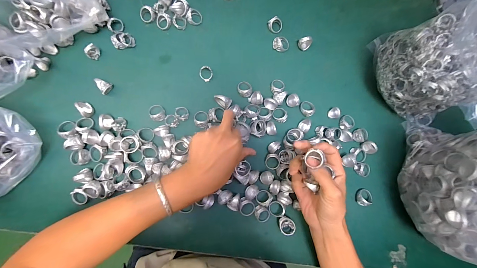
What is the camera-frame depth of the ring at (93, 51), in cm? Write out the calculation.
Edge pixels: (85, 47), (99, 57)
True size parallel to the image plane ≈ 2.9 cm
Size in the image = √((99 − 85)² + (57 − 47)²) = 17 px
Focal length ≈ 210 px
Depth = focal length × true size ÷ size in the image = 210 × 2.9 ÷ 17 = 35.8 cm
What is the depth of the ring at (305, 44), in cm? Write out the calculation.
Edge pixels: (297, 42), (312, 42)
True size parallel to the image plane ≈ 2.8 cm
Size in the image = 312 − 297 = 15 px
Depth = focal length × true size ÷ size in the image = 210 × 2.8 ÷ 15 = 39.2 cm
